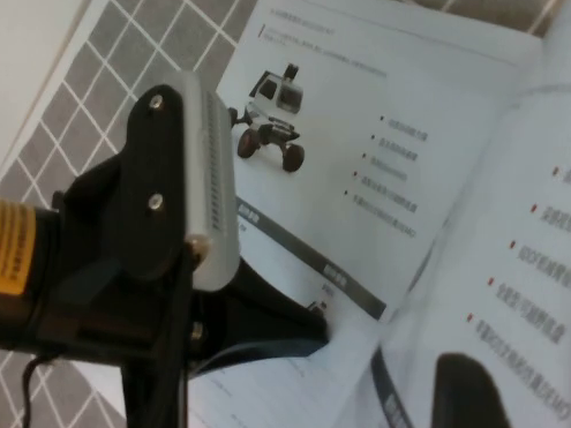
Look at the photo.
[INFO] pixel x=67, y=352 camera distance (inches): 10.9
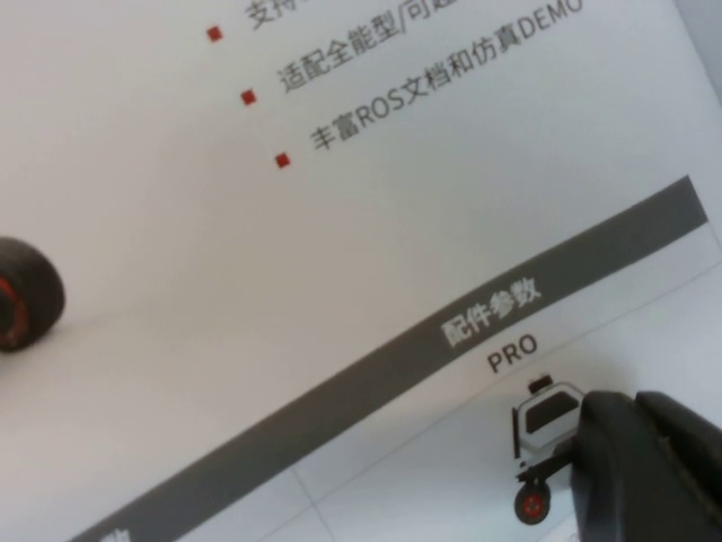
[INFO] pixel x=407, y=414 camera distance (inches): 5.1
